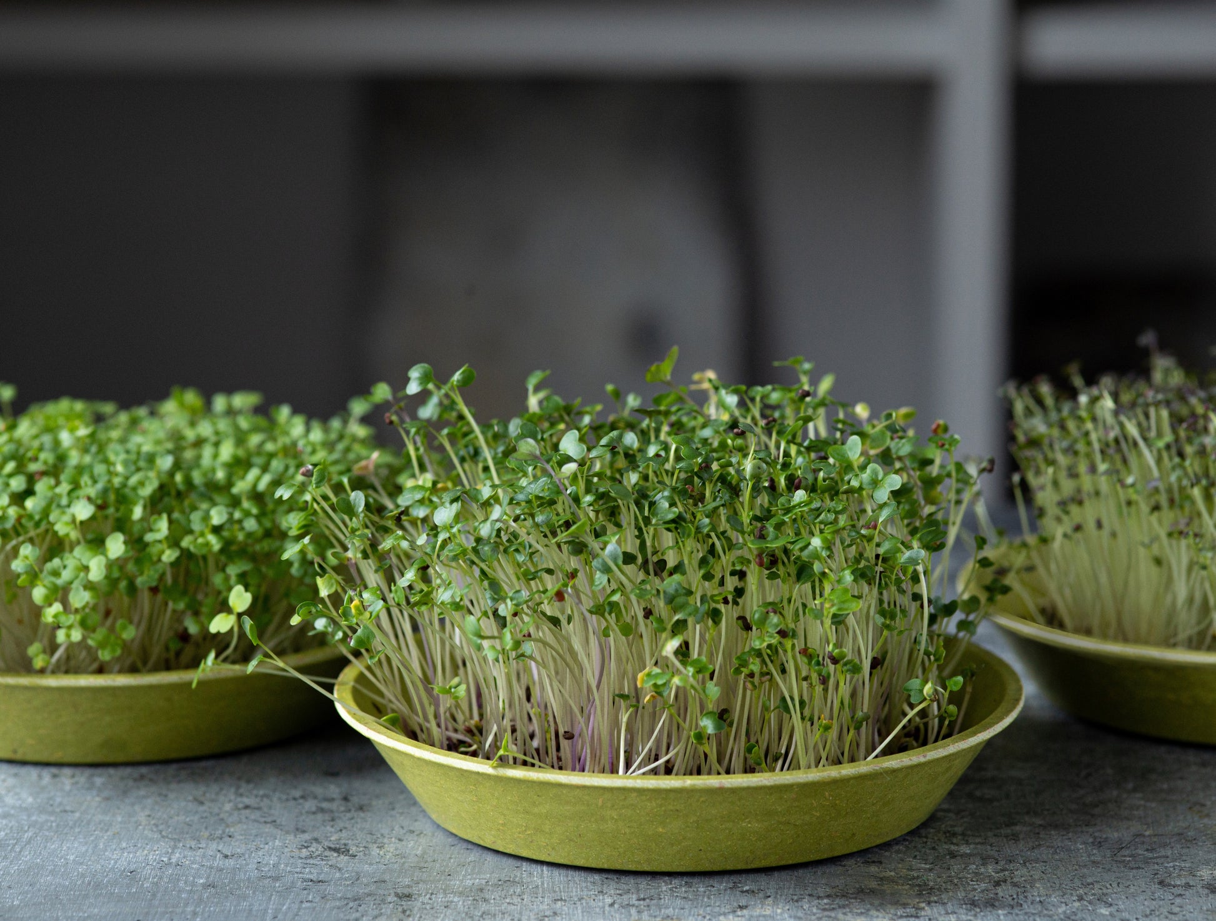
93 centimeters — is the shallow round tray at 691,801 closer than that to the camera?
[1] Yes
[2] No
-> [1]
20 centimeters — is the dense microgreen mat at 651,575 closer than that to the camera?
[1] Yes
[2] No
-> [2]
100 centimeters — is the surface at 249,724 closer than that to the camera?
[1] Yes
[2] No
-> [1]
